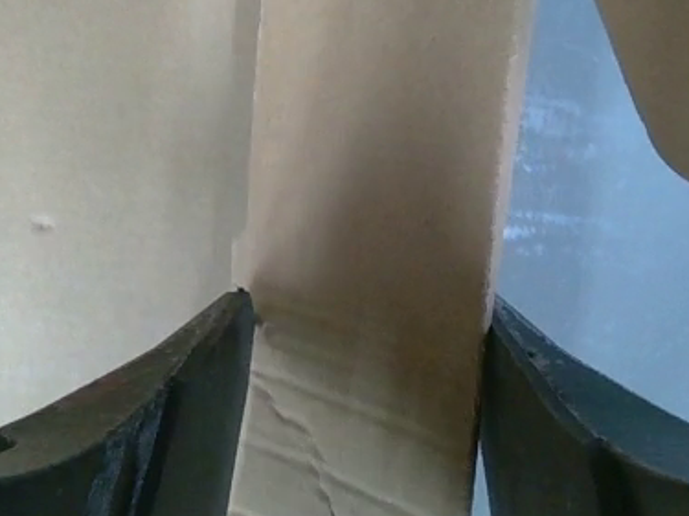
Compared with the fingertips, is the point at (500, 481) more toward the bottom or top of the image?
Bottom
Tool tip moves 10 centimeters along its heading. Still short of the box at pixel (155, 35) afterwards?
No
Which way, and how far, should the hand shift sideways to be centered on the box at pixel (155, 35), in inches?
Left 2 inches
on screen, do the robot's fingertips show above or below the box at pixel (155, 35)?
Below
